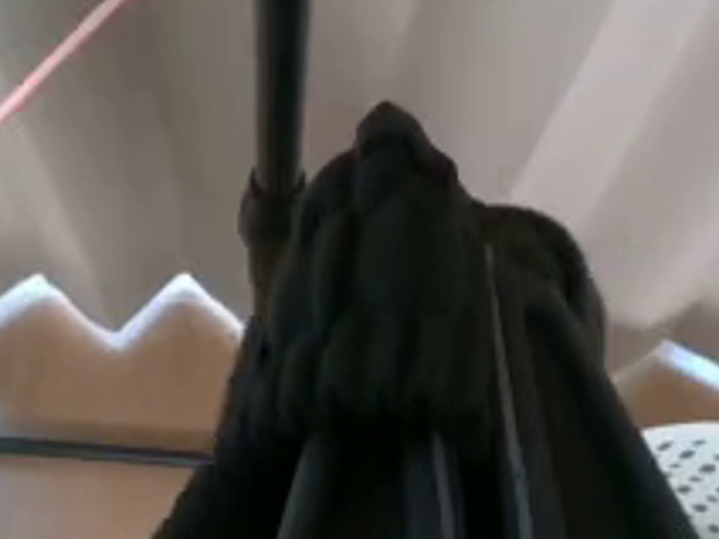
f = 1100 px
From the camera's point of view, is the spot at (612, 110) or the spot at (93, 513) farther away? the spot at (93, 513)
Is the spot at (618, 218) or the spot at (150, 510) the nearer one? the spot at (618, 218)
Can you see whether the spot at (184, 245) or the spot at (679, 262) is farther from the camera? the spot at (184, 245)
In this picture, how far from the camera is the spot at (120, 533)? about 1.3 m
Next, the distance between the spot at (612, 110) and the spot at (93, 513). about 0.8 m
